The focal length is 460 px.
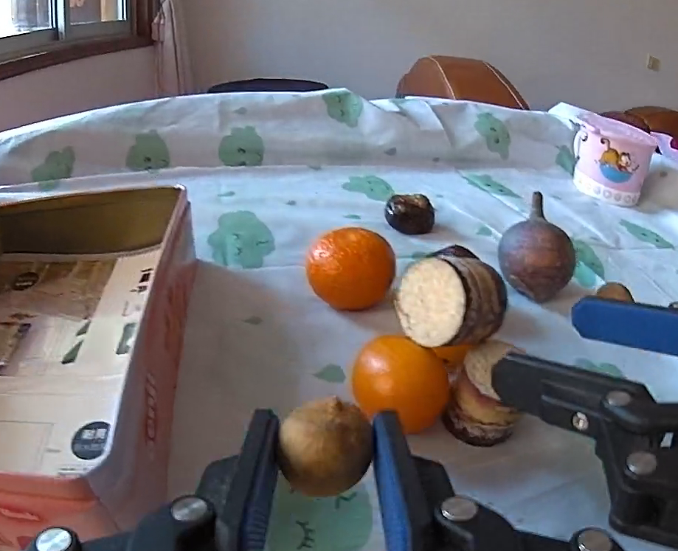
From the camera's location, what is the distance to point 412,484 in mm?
84

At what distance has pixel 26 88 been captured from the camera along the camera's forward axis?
117.8 centimetres

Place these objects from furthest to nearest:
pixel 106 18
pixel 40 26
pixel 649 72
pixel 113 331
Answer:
1. pixel 649 72
2. pixel 106 18
3. pixel 40 26
4. pixel 113 331

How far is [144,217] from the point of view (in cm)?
25.3

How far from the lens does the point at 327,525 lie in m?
0.127

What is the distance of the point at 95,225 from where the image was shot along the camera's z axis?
25.2 cm

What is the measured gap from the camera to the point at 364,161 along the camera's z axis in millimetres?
443

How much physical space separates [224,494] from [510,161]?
491mm

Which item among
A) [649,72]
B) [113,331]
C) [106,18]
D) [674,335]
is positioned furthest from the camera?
[649,72]

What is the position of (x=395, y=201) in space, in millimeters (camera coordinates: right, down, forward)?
(40, -53, 317)

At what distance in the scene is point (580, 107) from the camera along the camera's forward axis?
233.5 centimetres

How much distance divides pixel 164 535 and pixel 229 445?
89mm

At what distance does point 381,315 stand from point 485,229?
0.489 ft

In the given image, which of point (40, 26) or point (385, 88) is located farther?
point (385, 88)

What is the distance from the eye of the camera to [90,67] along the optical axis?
1.530 meters

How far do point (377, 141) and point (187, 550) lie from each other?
0.431 m

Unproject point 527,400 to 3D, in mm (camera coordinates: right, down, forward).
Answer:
(59, 38, 127)

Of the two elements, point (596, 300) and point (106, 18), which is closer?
point (596, 300)

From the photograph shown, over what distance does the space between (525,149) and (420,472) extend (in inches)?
19.46

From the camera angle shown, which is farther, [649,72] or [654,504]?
[649,72]

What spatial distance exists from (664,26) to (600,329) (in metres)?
3.106

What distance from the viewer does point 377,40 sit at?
226.1 cm

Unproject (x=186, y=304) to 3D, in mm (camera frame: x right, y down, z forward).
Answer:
(-76, 14, 217)
